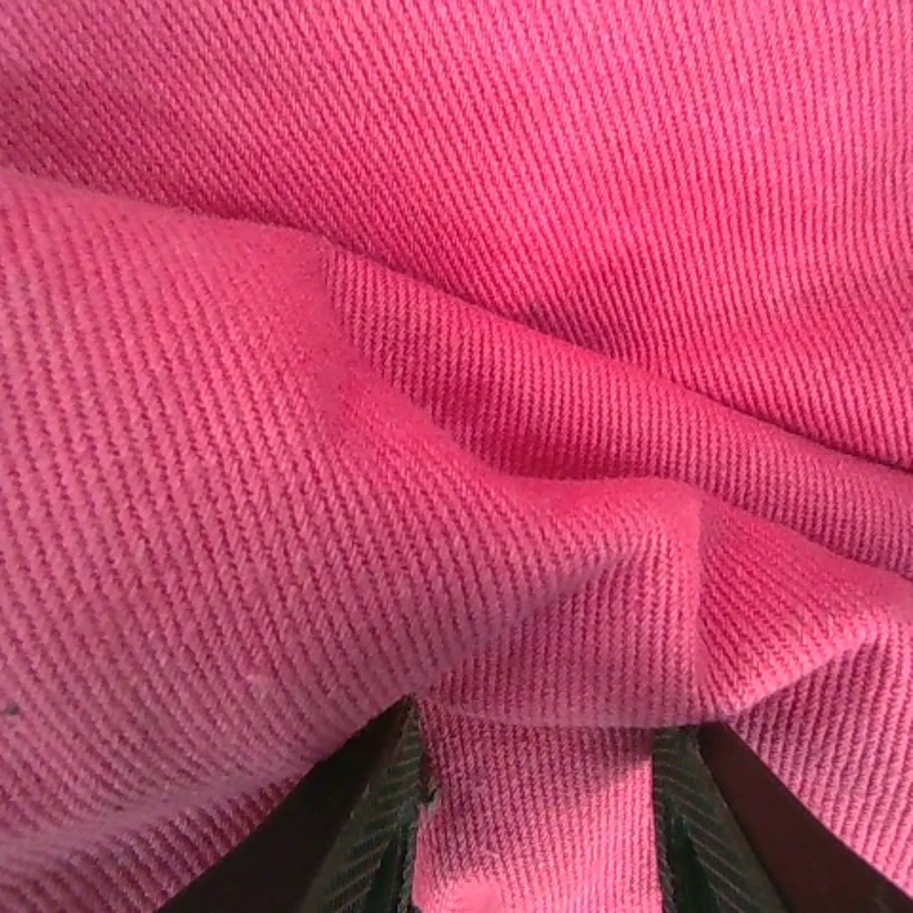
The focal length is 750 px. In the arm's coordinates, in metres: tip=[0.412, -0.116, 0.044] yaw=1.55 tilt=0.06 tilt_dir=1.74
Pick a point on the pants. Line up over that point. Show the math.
Pants: pixel (544, 801)
Where the gripper would land: (534, 720)
Offset right in the image ≈ 0.000 m
Offset up in the image ≈ -0.005 m
Image right, in the arm's axes = (cos(yaw), sin(yaw)) = (cos(1.55), sin(1.55)) = (0.021, 1.000)
Image up, in the arm's axes = (-sin(yaw), cos(yaw)) = (-1.000, 0.021)
Move = offset right × image right + offset up × image up = 0.000 × (0.021, 1.000) + (-0.005) × (-1.000, 0.021) = (0.005, 0.000) m
New position = tip + move = (0.412, -0.116) + (0.005, 0.000) = (0.417, -0.116) m
Length of the move = √(0.005² + 0.000²) = 0.005 m
Lined up to begin with (within 0.02 m)? 0.005 < 0.02, so yes
